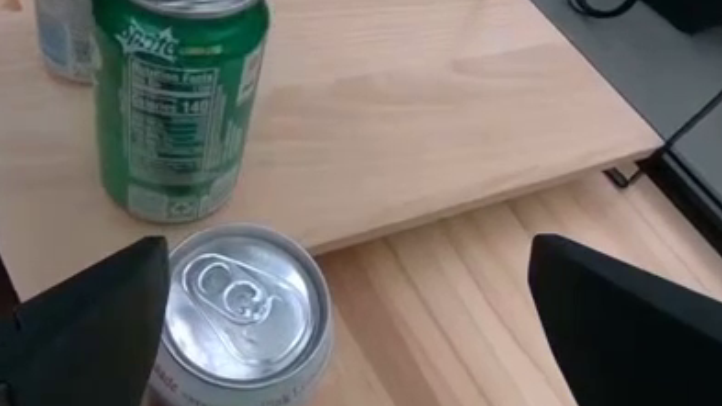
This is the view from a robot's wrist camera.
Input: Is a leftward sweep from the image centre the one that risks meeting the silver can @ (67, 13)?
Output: Yes
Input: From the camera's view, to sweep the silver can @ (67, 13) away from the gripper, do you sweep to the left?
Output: Yes
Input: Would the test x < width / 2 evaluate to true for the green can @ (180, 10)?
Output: Yes
